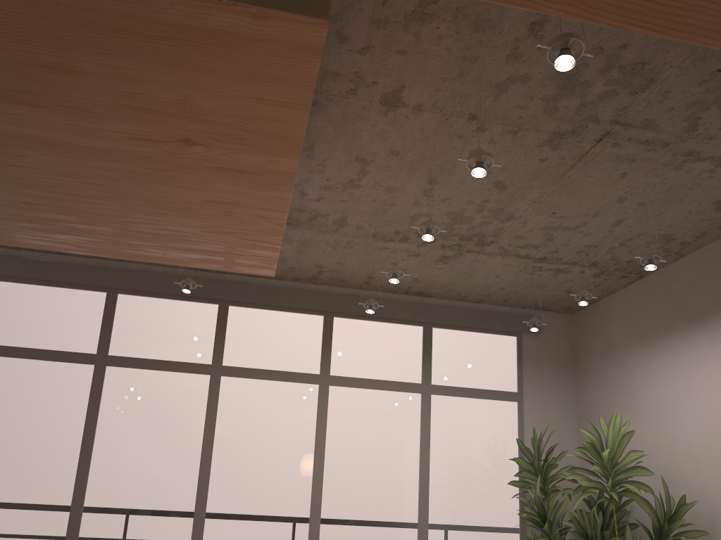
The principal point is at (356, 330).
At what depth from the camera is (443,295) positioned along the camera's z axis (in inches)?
249

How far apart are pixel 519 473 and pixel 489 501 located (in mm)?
416

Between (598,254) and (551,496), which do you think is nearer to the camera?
(598,254)

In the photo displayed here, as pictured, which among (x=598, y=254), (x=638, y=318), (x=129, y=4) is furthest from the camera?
(x=638, y=318)

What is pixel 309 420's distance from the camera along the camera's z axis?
19.2 feet

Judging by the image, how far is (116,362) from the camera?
18.5ft

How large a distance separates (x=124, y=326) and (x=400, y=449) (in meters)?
2.82

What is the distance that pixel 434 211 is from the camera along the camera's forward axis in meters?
4.51

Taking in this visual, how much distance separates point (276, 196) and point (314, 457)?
350 centimetres

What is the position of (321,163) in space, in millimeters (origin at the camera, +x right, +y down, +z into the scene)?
(-219, -1062, 3952)

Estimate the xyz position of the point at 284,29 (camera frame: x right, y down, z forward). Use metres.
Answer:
(-0.20, -0.85, 1.76)

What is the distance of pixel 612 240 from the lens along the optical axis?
4836mm

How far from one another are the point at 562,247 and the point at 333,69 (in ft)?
8.85

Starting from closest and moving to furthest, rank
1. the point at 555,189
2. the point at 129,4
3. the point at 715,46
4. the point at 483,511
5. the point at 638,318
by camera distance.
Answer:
the point at 129,4
the point at 715,46
the point at 555,189
the point at 638,318
the point at 483,511

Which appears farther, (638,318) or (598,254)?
(638,318)

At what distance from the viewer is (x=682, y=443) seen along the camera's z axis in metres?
4.86

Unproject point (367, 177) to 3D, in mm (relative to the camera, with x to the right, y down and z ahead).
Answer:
(79, -1007, 4092)

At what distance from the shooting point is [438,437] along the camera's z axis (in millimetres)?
6049

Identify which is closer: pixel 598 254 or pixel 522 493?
pixel 598 254

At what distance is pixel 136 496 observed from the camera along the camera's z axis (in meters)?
5.39

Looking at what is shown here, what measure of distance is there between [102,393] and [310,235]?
237 cm

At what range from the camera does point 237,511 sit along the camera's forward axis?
18.1 ft

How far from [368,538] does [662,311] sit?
10.7ft
